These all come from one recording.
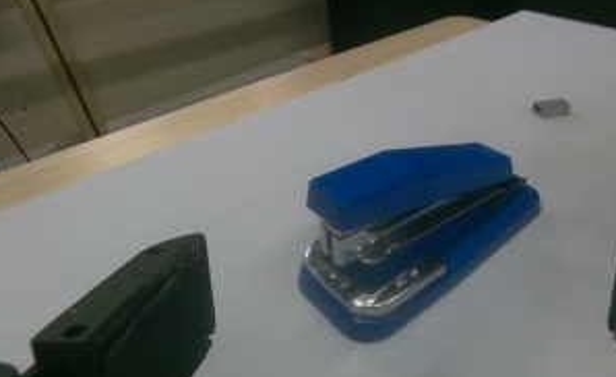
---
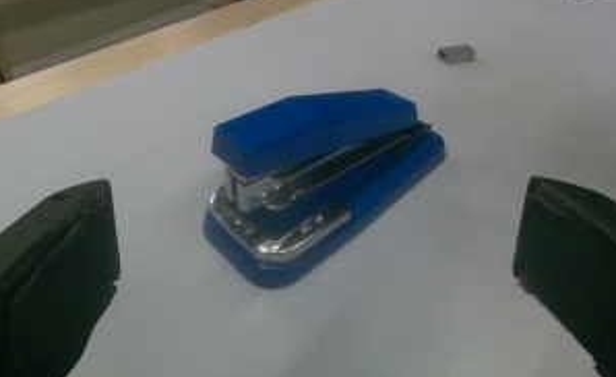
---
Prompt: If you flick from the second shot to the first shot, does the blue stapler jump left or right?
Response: right

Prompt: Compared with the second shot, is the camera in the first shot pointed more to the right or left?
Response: left

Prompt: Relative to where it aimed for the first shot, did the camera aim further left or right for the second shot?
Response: right

